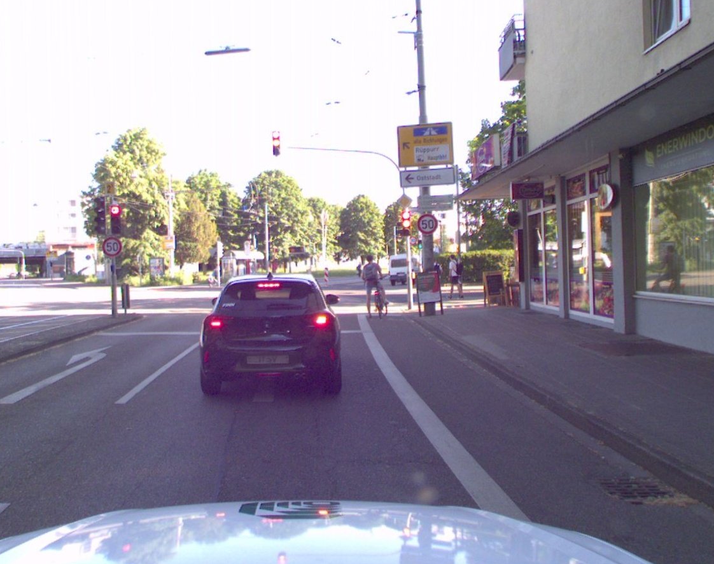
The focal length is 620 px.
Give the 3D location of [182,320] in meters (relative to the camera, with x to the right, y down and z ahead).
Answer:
(-5.04, 1.09, 17.18)

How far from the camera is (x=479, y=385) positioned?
26.4ft

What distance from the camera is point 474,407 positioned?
683cm

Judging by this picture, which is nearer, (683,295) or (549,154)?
(683,295)

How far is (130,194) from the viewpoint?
5960cm

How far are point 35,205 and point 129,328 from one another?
49.5 metres

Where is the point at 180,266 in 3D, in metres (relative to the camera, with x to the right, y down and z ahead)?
(-19.27, -1.62, 64.53)

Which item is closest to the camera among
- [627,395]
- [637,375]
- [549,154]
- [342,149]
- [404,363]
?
[627,395]

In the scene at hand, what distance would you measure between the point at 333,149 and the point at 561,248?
359 inches

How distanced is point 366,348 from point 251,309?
14.5 ft

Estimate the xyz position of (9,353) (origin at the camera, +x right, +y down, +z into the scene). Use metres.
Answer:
(-5.97, 1.20, 9.91)

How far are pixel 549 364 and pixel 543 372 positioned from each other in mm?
552

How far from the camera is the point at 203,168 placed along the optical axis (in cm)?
7482

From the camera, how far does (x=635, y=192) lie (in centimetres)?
1117

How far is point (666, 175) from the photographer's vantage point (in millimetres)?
10022

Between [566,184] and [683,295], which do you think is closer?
[683,295]

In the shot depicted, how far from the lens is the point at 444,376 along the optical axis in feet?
28.0

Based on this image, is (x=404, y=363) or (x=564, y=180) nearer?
(x=404, y=363)

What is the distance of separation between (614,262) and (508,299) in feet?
27.1

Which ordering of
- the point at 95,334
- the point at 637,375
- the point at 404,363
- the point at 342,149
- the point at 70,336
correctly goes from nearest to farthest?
the point at 637,375 → the point at 404,363 → the point at 70,336 → the point at 95,334 → the point at 342,149

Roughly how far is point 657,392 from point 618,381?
610 mm

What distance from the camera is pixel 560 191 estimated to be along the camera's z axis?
14.3m

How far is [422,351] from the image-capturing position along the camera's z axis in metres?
10.8
